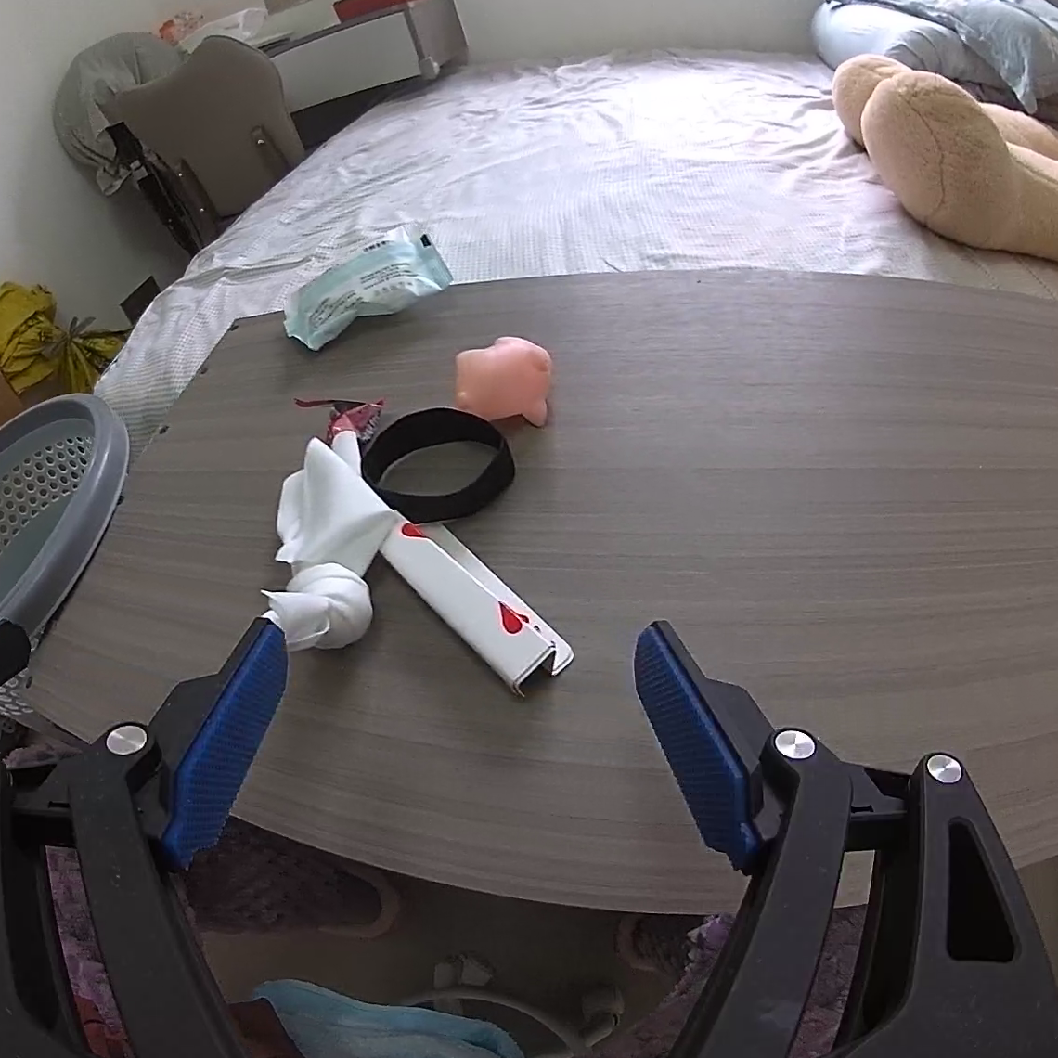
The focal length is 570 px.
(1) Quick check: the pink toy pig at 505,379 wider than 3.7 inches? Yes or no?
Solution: No.
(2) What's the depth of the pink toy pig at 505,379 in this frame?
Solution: I'd say 9.2 inches.
